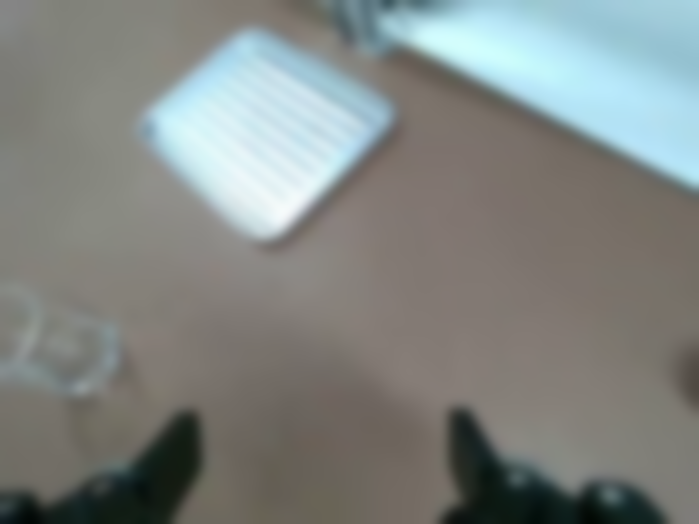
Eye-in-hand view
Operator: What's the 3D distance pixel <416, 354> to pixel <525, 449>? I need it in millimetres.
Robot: 103
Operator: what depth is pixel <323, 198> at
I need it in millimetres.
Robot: 422
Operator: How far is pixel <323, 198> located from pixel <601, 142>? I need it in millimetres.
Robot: 261
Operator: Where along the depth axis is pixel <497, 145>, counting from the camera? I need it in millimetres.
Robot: 404
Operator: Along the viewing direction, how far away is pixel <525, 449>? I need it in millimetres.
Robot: 303
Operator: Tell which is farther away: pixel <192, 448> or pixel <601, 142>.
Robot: pixel <601, 142>
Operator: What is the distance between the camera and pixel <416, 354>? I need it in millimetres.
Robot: 345
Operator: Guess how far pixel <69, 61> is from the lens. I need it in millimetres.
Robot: 602
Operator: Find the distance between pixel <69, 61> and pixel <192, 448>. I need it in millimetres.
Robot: 683
